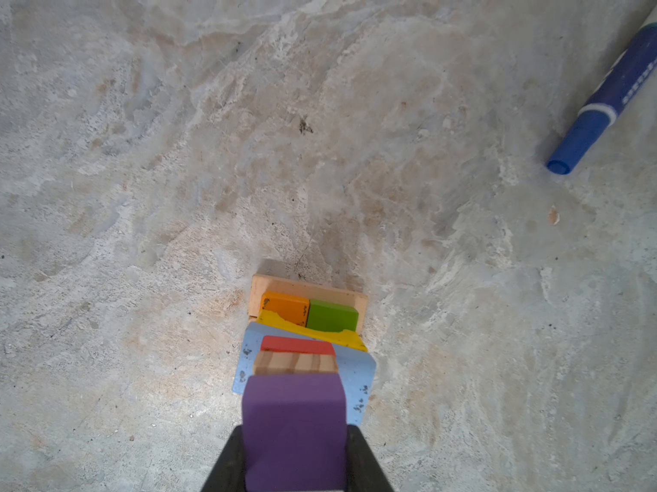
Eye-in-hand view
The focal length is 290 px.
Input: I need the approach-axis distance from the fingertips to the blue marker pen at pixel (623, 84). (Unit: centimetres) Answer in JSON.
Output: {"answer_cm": 13.5}
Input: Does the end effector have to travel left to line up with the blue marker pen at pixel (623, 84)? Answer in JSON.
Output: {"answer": false}
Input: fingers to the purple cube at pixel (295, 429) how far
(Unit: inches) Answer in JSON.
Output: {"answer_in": 0.6}
